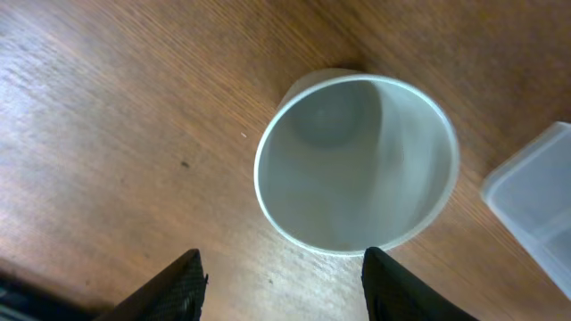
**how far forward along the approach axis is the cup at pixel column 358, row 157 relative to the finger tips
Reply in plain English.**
Only counting the approach direction, the cup at pixel column 358, row 157 is forward of the fingertip plane by 94 millimeters.

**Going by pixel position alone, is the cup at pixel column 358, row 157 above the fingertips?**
Yes.

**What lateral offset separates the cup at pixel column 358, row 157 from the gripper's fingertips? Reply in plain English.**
Relative to the jaws, the side-to-side position of the cup at pixel column 358, row 157 is 46 millimeters to the right.

